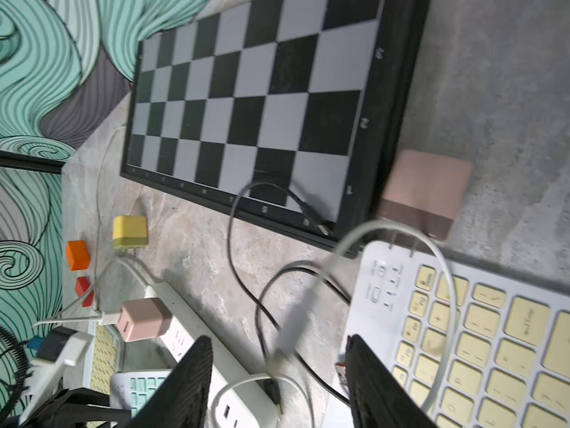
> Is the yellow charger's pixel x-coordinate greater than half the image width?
no
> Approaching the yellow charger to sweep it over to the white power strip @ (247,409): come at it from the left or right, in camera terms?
left
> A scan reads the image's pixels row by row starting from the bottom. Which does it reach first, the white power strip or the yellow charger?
the white power strip
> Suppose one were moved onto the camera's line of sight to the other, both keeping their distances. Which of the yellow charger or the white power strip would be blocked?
the yellow charger
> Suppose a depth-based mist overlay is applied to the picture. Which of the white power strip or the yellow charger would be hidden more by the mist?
the yellow charger
